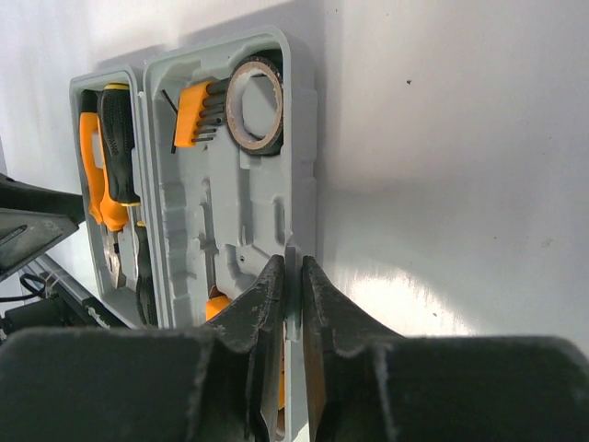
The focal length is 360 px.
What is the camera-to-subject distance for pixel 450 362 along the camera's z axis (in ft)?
0.106

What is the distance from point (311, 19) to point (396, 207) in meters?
0.089

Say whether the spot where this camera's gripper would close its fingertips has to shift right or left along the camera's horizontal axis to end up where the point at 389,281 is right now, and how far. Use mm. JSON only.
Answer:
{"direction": "right", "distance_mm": 41}

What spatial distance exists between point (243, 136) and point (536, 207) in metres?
0.118

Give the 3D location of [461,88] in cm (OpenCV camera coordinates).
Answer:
(5.6, -4.5, 12.1)

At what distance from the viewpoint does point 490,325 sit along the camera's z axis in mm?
129

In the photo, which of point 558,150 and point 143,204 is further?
point 143,204

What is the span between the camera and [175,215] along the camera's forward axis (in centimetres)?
22.8

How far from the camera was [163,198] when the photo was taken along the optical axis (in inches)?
8.82

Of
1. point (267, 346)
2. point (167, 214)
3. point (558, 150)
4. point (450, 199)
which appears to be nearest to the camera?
point (267, 346)

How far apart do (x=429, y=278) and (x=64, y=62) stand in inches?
15.37

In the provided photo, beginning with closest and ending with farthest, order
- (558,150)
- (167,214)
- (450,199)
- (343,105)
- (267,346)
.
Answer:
(267,346)
(558,150)
(450,199)
(343,105)
(167,214)

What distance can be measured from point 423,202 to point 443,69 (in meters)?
0.047

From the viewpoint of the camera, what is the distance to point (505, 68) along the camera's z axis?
0.112 metres

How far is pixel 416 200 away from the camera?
0.457 feet

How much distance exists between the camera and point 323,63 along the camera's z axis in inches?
6.12

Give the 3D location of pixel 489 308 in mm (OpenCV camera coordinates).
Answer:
(69, 32, 129)

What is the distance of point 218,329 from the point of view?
7.5 centimetres

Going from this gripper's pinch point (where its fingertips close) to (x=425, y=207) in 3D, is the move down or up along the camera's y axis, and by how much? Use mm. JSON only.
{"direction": "up", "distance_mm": 22}

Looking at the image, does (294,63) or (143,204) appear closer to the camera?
(294,63)

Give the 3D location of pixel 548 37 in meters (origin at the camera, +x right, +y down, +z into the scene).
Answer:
(0.073, -0.054, 0.104)

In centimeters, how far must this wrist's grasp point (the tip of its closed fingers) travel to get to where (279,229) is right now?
3.1

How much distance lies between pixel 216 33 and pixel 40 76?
32.8 centimetres

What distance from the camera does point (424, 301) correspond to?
0.145 metres

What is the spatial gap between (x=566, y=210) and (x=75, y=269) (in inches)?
19.72

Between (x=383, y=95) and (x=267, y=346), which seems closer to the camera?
(x=267, y=346)

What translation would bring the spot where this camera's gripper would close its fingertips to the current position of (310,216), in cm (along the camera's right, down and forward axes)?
(0.8, -1.9, 1.2)
